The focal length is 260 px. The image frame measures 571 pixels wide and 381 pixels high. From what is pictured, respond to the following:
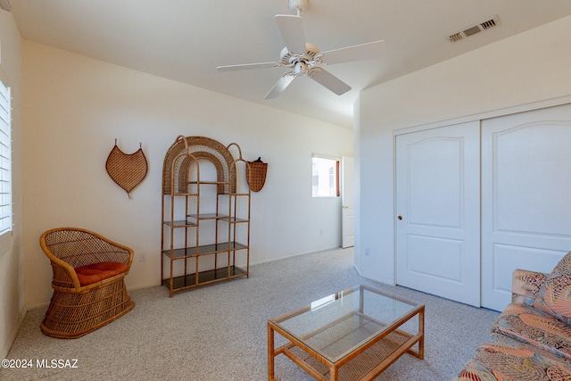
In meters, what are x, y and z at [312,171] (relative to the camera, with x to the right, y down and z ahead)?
(0.54, -0.37, 5.07)

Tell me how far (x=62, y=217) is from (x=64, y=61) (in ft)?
5.45

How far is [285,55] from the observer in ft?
6.28

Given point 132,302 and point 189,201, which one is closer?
point 132,302

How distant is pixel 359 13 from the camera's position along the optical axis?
2.11 meters

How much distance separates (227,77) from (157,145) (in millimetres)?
1270

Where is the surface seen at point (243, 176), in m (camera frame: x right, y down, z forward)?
(-0.68, -0.23, 4.12)

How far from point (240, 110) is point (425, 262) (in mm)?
3367

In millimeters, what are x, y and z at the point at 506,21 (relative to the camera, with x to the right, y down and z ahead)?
(1912, -1460, 2219)

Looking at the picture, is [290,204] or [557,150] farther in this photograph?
[290,204]

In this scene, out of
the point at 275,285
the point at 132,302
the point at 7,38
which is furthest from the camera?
the point at 275,285

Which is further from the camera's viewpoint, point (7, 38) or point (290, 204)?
point (290, 204)

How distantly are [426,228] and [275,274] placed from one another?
2.11m

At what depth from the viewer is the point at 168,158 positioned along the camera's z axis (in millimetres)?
3293

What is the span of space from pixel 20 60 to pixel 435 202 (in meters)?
4.55

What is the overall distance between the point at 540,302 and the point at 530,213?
1.13 meters

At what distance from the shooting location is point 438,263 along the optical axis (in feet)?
9.80

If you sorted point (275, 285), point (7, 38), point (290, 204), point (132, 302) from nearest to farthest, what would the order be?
point (7, 38) < point (132, 302) < point (275, 285) < point (290, 204)

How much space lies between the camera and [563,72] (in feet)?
7.23

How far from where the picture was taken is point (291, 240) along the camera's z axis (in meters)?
4.70

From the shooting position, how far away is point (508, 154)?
2518mm

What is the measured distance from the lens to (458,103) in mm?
2797

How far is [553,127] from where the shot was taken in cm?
229
